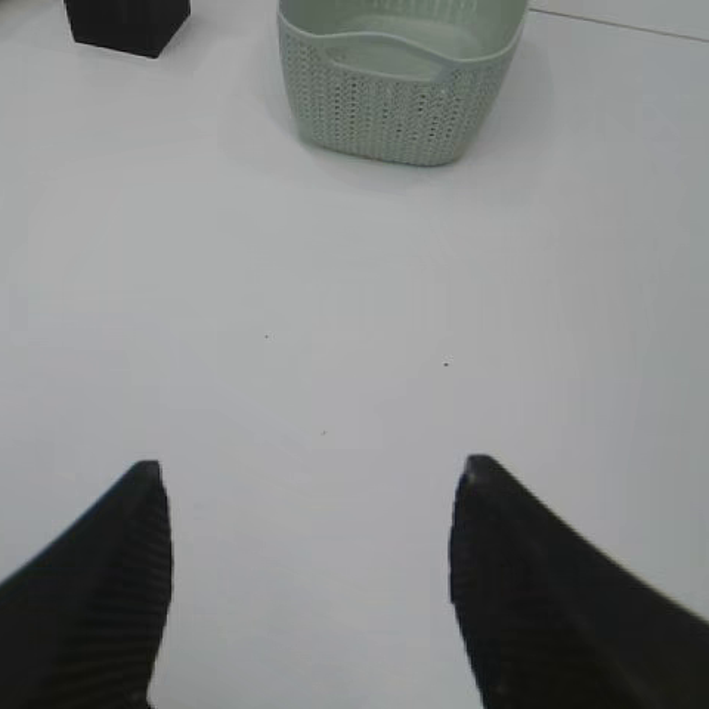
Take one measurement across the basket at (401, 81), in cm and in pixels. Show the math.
Physical span ≈ 13.4 cm
Edges: (285, 83), (501, 83)
Span in pixels = 501 - 285 = 216 px
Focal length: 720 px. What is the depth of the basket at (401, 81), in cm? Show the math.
Distance = focal length × physical span / span in pixels = 720 × 13.4 / 216 = 44.7 cm
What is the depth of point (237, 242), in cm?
45.3
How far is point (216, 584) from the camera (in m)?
0.328
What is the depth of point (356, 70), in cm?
43.0
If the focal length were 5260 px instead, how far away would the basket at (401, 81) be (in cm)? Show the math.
Distance = focal length × physical span / span in pixels = 5260 × 13.4 / 216 = 326.3 cm
